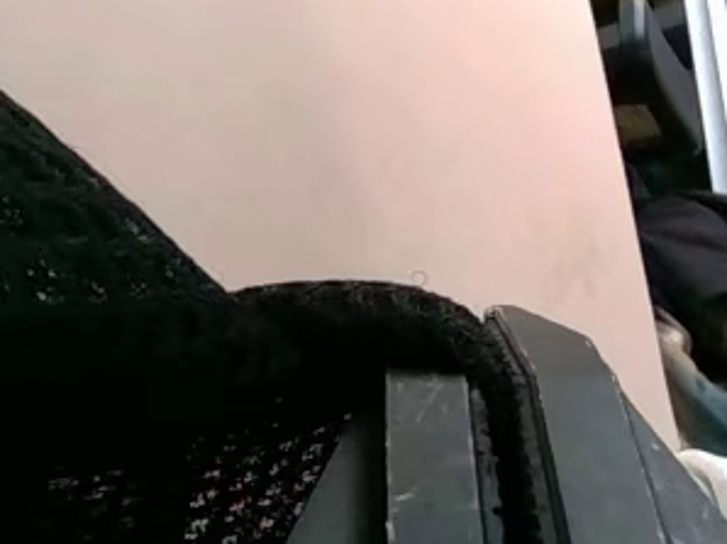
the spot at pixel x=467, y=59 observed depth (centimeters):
43.3
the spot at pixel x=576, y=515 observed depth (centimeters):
6.1
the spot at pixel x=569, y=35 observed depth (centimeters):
57.7
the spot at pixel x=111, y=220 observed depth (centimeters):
9.1
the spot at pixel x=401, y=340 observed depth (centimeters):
7.9
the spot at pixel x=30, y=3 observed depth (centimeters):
21.4
